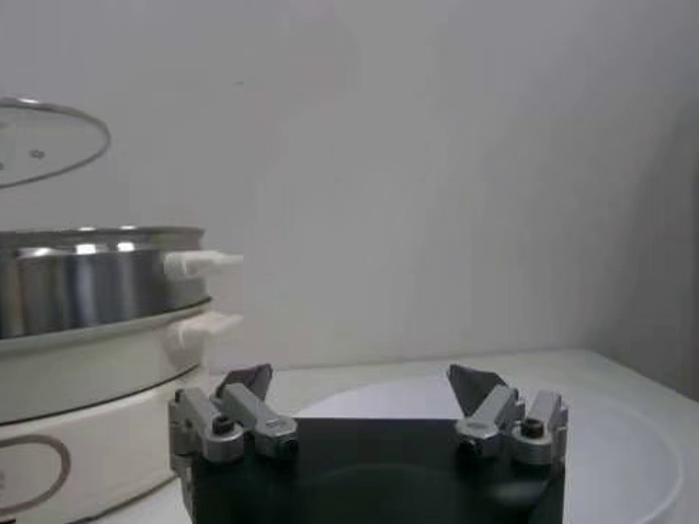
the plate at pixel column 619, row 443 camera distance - 373 millimeters
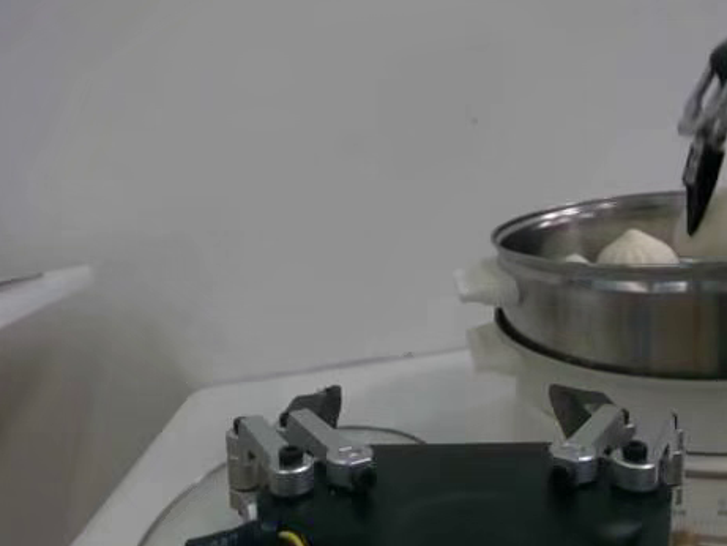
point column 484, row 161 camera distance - 698 millimeters
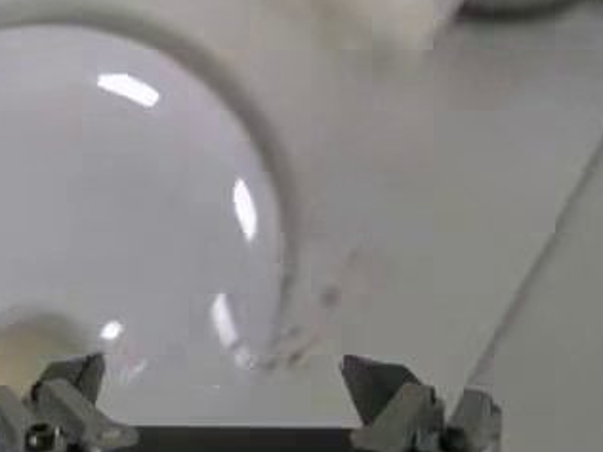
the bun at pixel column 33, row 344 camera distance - 429 millimeters
